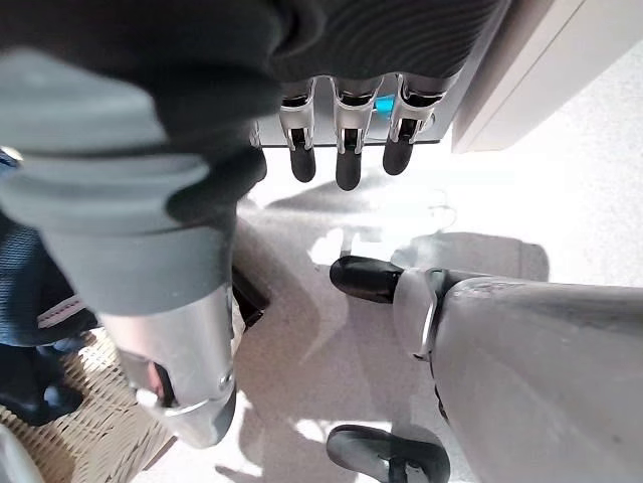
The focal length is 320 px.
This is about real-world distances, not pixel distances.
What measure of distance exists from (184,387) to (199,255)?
3.5 cm

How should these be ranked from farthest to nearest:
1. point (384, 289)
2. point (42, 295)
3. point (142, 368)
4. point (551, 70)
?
point (384, 289), point (551, 70), point (42, 295), point (142, 368)

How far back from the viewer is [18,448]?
26.1 cm

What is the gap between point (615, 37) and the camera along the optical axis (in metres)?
0.245

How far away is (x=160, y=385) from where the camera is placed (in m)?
0.072

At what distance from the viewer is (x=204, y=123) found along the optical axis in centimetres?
4.9

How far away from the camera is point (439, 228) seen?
54.3 centimetres

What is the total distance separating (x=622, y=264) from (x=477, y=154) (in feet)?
0.959

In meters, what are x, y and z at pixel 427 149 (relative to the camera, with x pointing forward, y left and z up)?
(0.542, -0.206, 0.183)

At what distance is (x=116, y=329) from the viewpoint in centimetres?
6.6

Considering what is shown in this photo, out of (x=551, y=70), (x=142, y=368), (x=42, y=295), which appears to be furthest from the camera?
(x=551, y=70)

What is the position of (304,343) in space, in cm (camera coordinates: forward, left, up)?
(57.2, 0.3, -15.7)

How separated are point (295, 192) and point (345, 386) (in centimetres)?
35.7

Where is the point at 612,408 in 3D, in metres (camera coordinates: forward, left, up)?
(0.107, -0.104, -0.051)

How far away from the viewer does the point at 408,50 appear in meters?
0.069

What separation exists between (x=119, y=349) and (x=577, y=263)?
662 millimetres

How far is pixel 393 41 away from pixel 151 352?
82mm

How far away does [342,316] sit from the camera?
0.563m

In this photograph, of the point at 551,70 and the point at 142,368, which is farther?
the point at 551,70

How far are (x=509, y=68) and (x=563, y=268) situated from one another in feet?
1.258

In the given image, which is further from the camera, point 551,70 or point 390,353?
point 390,353

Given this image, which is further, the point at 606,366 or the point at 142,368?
the point at 606,366

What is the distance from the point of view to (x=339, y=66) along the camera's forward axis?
0.071 m
